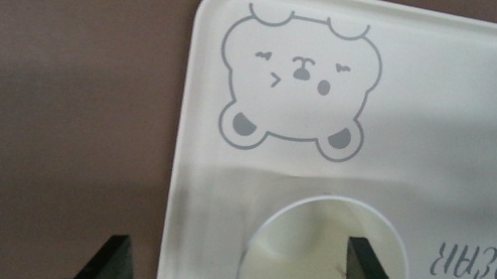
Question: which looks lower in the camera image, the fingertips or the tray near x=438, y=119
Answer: the fingertips

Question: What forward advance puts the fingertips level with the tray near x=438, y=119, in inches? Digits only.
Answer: 3.9

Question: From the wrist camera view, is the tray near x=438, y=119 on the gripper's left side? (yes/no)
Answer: no

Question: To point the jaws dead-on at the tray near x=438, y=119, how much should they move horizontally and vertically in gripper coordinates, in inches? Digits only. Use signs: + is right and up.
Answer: (4.9, 2.0)

